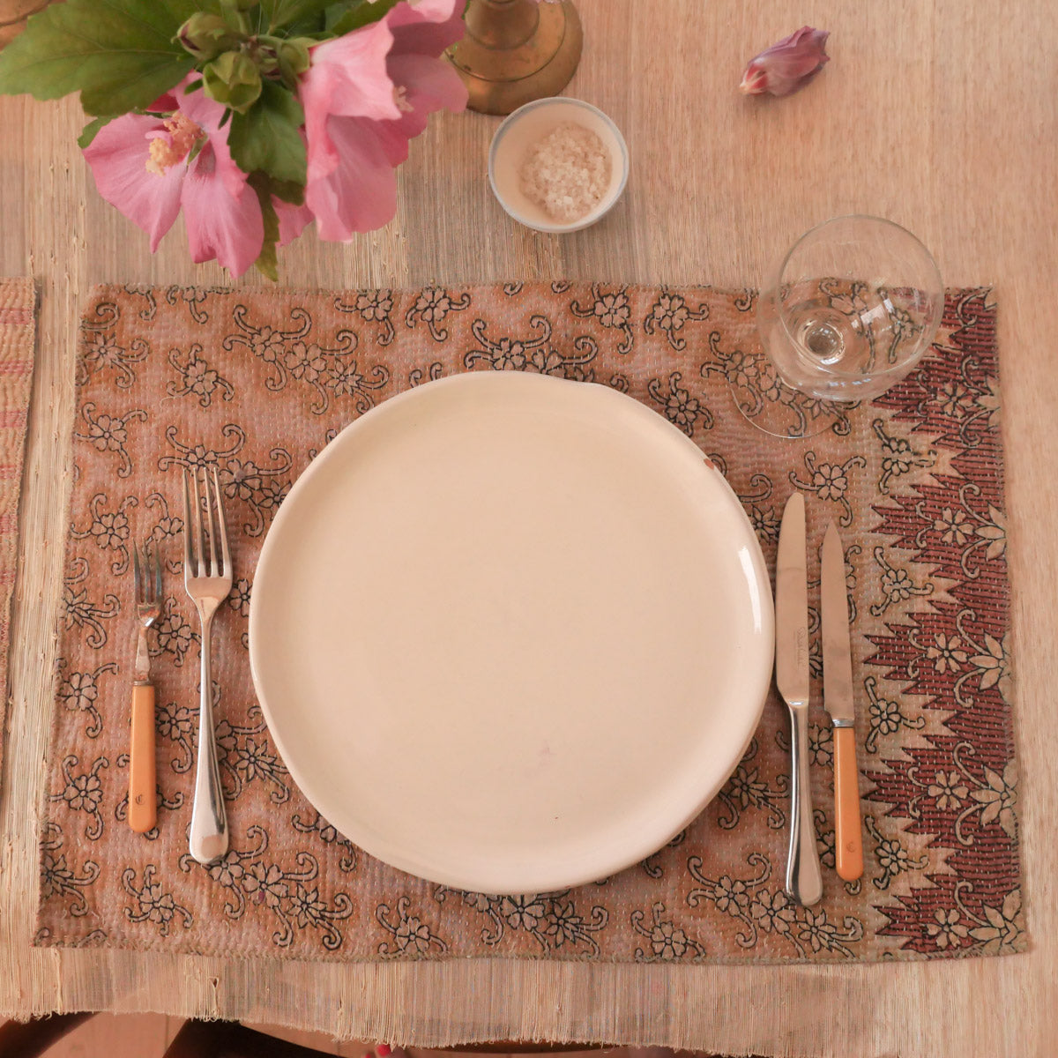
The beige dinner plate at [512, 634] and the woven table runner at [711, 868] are 15 centimetres apart.
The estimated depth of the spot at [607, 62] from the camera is 67 centimetres.
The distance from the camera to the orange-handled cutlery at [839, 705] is 62 centimetres.
